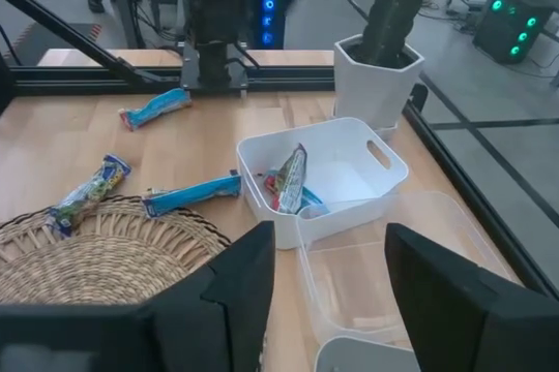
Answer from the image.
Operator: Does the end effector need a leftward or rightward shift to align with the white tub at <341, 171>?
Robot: The white tub at <341, 171>? right.
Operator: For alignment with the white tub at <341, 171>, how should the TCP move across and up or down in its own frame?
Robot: The gripper should go 2.2 inches right and 4.2 inches down.
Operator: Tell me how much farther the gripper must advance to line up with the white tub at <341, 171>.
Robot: Roughly 15.9 inches.
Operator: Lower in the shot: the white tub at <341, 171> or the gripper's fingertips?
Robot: The gripper's fingertips are lower in the shot.
